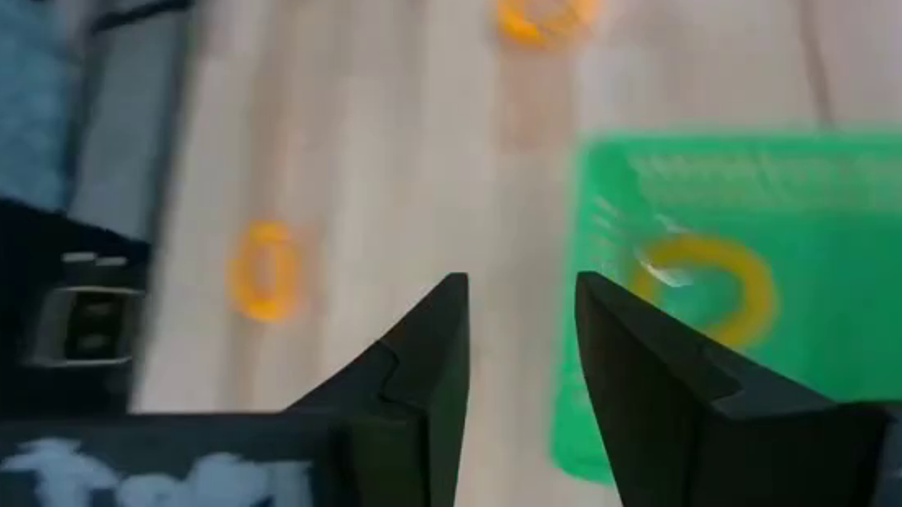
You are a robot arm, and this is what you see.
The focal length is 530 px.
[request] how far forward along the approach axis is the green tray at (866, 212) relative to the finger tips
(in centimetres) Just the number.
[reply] 8.3
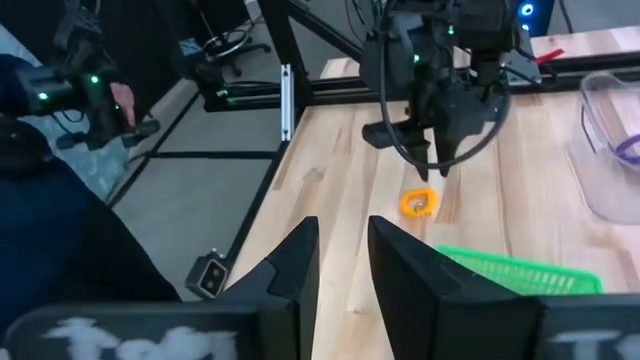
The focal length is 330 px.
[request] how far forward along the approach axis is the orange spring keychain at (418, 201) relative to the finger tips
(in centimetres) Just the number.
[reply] 34.2
